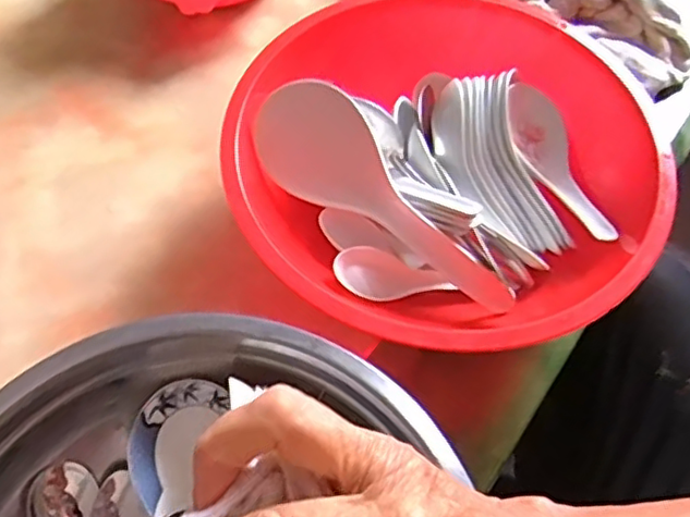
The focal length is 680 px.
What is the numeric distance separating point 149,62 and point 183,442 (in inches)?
11.98

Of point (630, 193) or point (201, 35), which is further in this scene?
point (201, 35)

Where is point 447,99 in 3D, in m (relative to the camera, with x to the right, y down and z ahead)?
(0.067, -0.104, 0.444)

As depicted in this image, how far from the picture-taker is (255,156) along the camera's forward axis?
0.412m

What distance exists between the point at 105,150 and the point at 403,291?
23.4 centimetres

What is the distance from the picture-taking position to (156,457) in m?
0.355

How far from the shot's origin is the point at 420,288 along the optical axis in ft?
1.355

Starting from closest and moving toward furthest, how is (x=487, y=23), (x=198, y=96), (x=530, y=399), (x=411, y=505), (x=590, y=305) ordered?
(x=411, y=505) < (x=590, y=305) < (x=530, y=399) < (x=487, y=23) < (x=198, y=96)

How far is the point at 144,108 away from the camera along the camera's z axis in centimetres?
49.7

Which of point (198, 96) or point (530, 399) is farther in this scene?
point (198, 96)

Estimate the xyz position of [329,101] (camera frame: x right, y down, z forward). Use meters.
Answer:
(-0.009, -0.092, 0.396)

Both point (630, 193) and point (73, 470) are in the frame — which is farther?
point (630, 193)

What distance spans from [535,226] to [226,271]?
19.5 cm

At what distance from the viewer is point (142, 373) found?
34.8 cm

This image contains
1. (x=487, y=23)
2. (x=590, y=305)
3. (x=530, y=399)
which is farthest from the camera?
(x=487, y=23)

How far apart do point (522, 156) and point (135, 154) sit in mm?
263

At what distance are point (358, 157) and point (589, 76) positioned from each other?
16.0cm

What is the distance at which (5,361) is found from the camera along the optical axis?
1.294 ft

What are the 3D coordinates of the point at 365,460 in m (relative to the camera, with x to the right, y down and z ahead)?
(0.006, 0.064, 0.216)

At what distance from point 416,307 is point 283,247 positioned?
0.287 feet

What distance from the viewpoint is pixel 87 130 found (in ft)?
1.588

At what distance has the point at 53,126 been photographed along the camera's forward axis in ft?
1.588

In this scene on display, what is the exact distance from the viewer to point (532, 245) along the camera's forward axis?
1.377 feet
